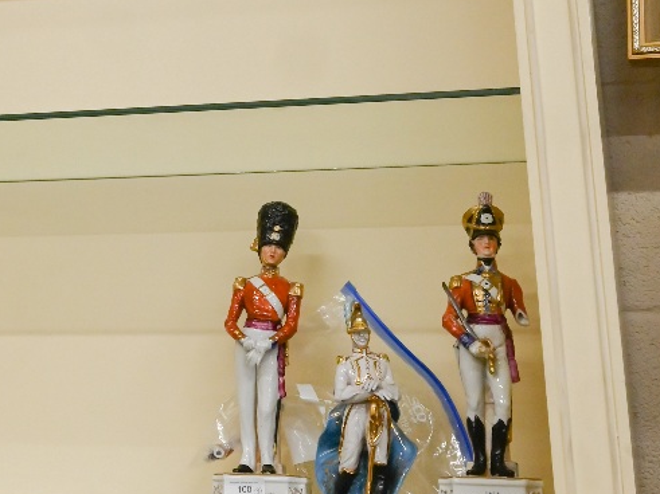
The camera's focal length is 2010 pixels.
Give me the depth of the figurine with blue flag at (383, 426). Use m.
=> 1.808 m
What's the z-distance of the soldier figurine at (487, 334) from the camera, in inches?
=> 70.2 in
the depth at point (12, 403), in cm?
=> 205.7 cm
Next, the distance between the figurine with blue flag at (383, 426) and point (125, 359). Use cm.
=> 32.2 cm
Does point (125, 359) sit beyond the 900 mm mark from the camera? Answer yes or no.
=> Yes
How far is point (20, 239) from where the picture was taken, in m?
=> 2.086 m
